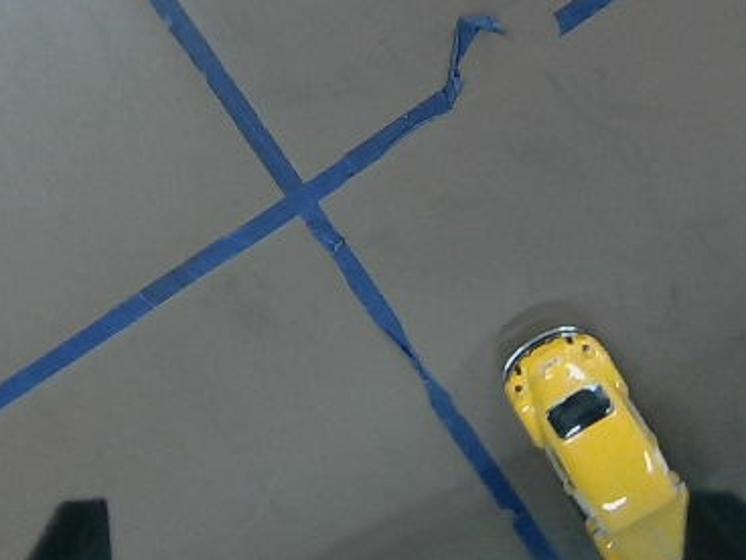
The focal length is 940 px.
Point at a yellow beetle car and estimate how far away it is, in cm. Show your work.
Location: (568, 392)
Edge pixels: (562, 479), (647, 427)
Span in the image = sqrt((647 - 562)**2 + (479 - 427)**2) = 100 px
Actual span ~ 4.2 cm
Distance = focal length * actual span / span in the image = 940 * 4.2 / 100 = 39.5 cm
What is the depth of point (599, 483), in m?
0.390
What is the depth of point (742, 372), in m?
0.428
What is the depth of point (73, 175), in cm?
42.1
